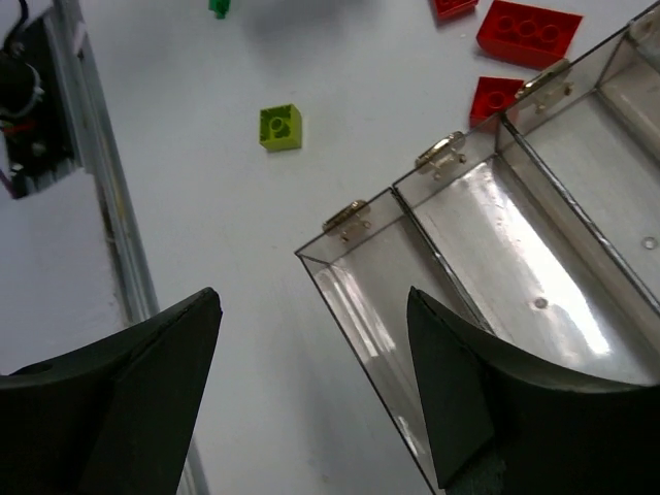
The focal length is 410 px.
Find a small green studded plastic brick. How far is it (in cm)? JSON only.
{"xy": [281, 123], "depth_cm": 35.5}
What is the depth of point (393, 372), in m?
0.31
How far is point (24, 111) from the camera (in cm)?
46.8
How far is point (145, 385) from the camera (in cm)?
9.1
